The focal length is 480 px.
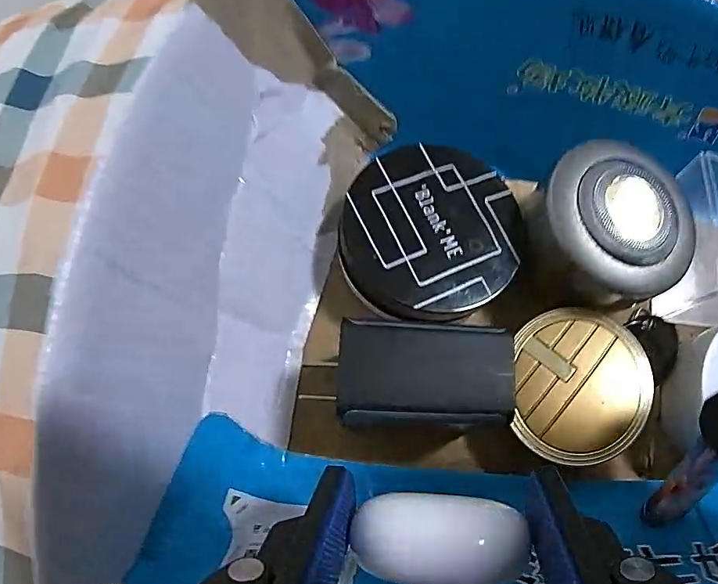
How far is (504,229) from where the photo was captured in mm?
184

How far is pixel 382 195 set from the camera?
0.604 feet

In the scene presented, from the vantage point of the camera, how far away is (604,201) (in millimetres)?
161

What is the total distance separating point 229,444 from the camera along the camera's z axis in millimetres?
163

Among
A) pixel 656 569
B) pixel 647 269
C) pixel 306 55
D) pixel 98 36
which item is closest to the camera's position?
pixel 656 569

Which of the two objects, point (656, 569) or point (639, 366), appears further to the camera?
point (639, 366)

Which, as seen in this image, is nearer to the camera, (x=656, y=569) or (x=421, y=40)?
(x=656, y=569)

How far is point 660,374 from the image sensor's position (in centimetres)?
17.6

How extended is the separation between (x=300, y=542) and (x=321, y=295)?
0.425ft

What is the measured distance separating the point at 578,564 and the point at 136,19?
0.372 m

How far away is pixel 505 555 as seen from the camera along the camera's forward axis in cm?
8.7

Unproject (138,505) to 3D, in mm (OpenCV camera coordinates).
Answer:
(-69, 60, 123)

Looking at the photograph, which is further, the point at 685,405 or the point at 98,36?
the point at 98,36

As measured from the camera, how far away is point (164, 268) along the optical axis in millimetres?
139

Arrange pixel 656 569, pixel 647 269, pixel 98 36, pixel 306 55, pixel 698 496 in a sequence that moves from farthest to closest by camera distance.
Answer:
pixel 98 36, pixel 306 55, pixel 647 269, pixel 698 496, pixel 656 569

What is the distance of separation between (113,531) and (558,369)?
6.34 inches

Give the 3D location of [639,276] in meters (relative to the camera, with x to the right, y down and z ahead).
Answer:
(0.103, -0.008, 0.156)

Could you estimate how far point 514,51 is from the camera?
172 millimetres

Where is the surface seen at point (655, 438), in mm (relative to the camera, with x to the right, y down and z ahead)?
(134, 64, 180)

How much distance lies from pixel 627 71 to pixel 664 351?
125 millimetres

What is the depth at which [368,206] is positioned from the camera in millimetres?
182

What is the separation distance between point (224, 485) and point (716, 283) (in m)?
0.251

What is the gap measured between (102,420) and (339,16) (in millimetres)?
164
